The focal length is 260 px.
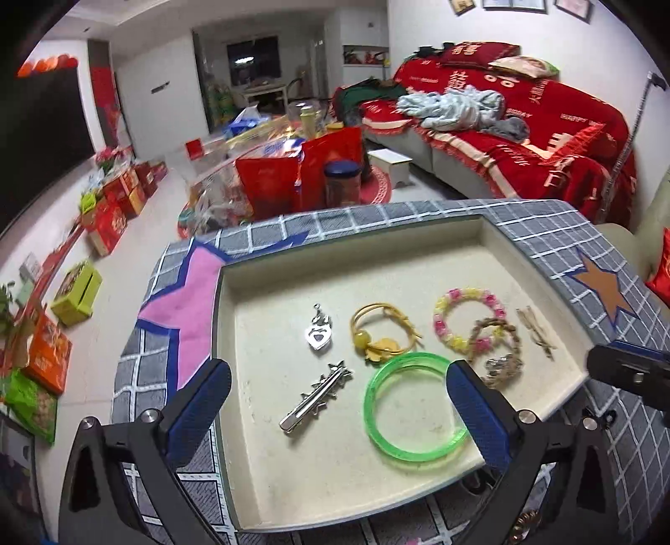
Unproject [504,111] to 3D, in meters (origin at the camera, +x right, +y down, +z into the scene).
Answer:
(1.086, -1.142, 1.129)

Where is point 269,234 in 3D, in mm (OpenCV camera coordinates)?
(-83, -64, 304)

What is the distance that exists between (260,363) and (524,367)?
0.213m

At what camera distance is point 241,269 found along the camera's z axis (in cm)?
22.2

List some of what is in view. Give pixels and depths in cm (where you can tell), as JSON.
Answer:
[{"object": "green bangle", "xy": [414, 406]}, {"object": "yellow hair tie", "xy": [383, 335]}, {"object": "silver heart pendant", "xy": [318, 333], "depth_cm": 19.9}, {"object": "floor", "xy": [142, 239], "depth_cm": 143.1}, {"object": "silver star hair clip", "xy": [316, 396], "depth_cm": 16.0}, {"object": "braided brown bracelet", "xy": [494, 340]}]

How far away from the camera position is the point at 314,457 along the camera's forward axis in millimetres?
137

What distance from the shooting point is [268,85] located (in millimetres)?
3956

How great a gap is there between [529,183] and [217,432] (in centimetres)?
113.9

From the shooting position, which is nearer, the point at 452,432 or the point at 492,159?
the point at 452,432

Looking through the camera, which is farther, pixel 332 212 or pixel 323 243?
pixel 332 212

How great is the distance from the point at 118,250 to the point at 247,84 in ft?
14.995

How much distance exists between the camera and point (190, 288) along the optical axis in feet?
0.808

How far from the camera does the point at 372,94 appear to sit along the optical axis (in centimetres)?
206.5

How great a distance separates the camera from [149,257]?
49.99 inches

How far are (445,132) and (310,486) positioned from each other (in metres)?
1.539

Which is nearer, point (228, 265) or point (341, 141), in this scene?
point (228, 265)

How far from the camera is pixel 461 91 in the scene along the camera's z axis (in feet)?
4.557

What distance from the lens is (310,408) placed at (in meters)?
0.156
